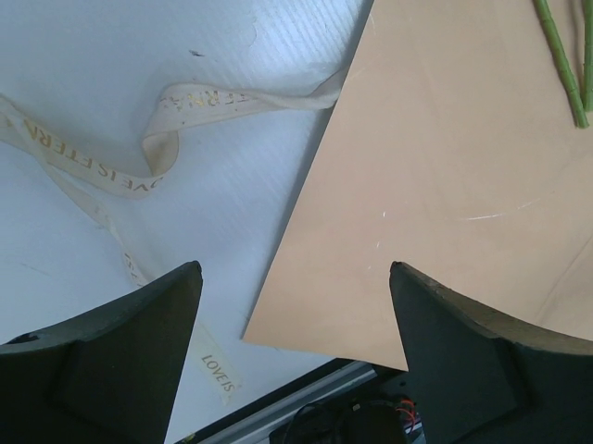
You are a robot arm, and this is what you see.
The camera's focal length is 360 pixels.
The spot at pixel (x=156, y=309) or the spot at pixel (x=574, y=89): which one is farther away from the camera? The spot at pixel (x=574, y=89)
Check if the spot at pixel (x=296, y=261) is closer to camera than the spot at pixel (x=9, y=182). No
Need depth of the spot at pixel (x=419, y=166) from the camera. 10.1 inches
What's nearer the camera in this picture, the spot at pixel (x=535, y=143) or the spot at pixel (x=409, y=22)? The spot at pixel (x=409, y=22)
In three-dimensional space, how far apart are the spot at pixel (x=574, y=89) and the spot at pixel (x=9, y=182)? 14.7 inches
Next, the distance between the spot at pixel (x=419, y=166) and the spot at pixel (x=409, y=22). 3.6 inches
